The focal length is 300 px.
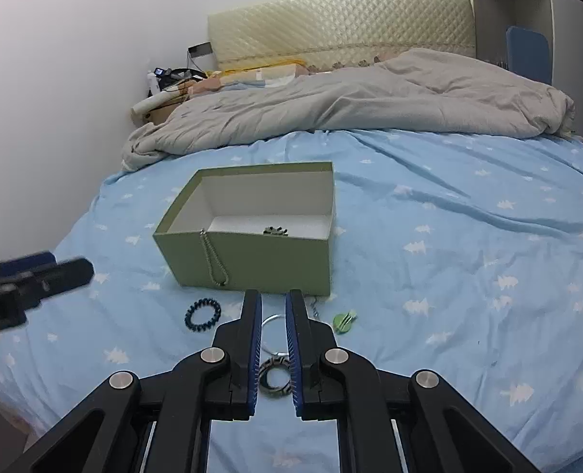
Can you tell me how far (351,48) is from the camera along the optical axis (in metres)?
1.544

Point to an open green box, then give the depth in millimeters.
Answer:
(252, 257), 375 millimeters

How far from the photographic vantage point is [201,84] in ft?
4.859

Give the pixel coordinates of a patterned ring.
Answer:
(274, 377)

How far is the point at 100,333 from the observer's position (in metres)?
0.379

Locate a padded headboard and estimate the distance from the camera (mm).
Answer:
[341, 27], 1468 mm

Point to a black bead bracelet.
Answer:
(203, 314)

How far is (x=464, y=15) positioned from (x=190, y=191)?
2039mm

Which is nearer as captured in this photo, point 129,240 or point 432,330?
point 432,330

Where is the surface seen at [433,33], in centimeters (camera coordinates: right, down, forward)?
(93.5, -125.8, 138.2)

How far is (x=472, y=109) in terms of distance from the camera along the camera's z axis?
73.7cm

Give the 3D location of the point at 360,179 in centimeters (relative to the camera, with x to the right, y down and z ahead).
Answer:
(14.1, -11.4, 58.5)

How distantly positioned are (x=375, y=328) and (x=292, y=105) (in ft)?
2.289

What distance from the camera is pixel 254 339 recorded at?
3.50 inches

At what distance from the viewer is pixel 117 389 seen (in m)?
0.059

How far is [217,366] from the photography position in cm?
7.4

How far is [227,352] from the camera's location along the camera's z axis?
0.082 metres

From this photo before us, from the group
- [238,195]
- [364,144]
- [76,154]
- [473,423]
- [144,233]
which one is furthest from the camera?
[76,154]

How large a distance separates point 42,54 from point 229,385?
4.893 ft

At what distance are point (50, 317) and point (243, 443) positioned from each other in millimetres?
436

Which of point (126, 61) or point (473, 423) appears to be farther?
point (126, 61)

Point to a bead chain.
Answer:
(213,260)
